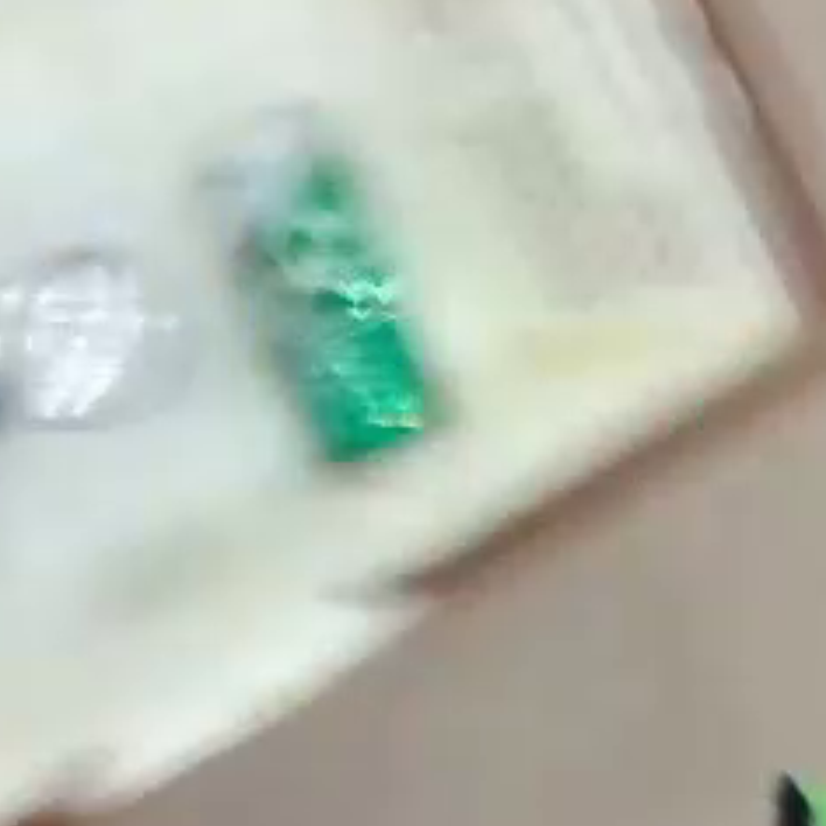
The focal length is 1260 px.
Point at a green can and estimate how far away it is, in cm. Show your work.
Location: (316, 278)
Endpoints: (260, 120), (380, 452)
Size in pixels = √((380 − 260)² + (452 − 120)²) = 353 px
Actual size ≈ 12.9 cm
Depth = focal length × actual size ÷ size in pixels = 1260 × 12.9 ÷ 353 = 46.0 cm
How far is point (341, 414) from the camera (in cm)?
45.8
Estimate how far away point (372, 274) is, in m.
0.450
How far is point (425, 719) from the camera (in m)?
0.516
